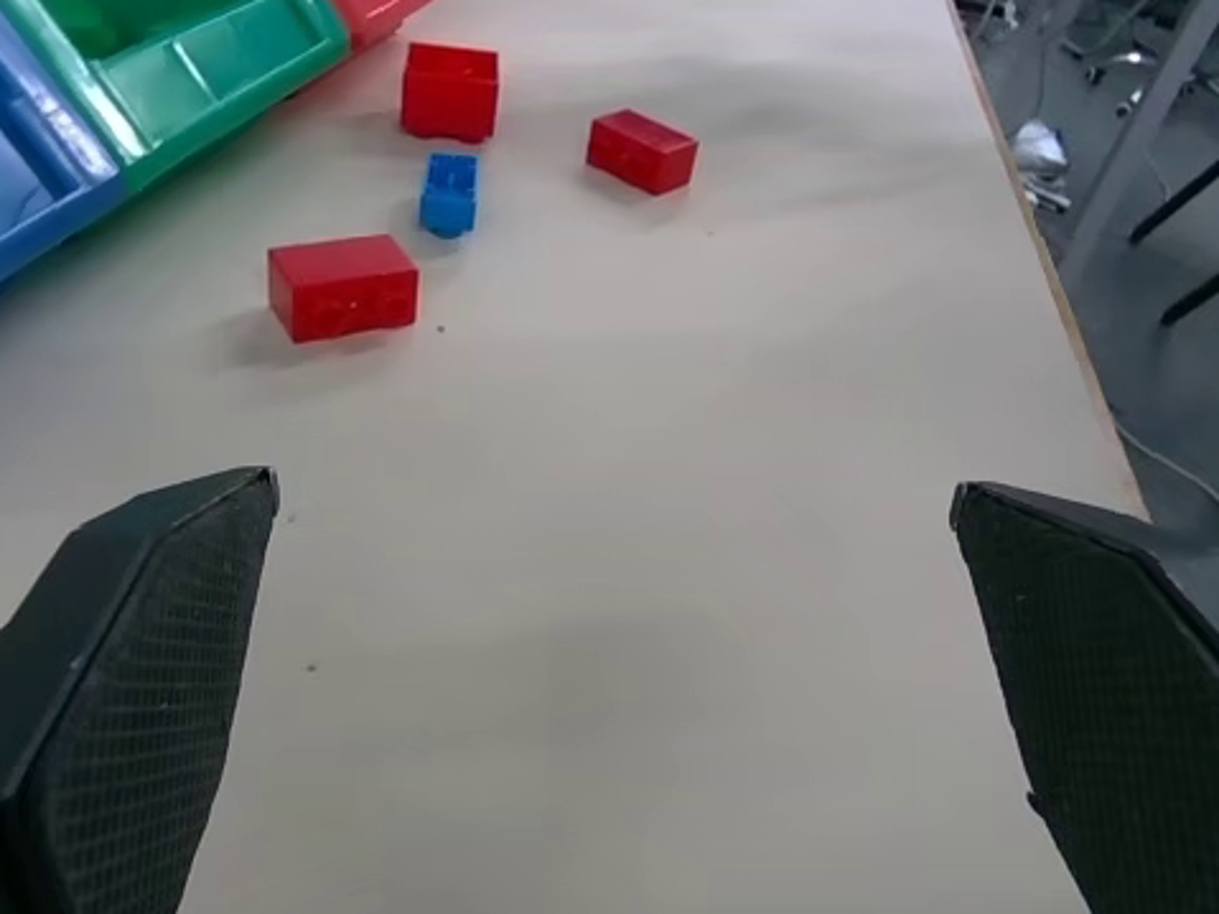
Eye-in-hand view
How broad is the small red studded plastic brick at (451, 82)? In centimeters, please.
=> 3.2
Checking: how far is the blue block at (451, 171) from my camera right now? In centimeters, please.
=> 29.4
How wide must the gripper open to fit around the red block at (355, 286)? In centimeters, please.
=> 2.3
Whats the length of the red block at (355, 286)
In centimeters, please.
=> 3.6
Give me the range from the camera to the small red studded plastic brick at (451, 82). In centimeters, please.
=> 32.8
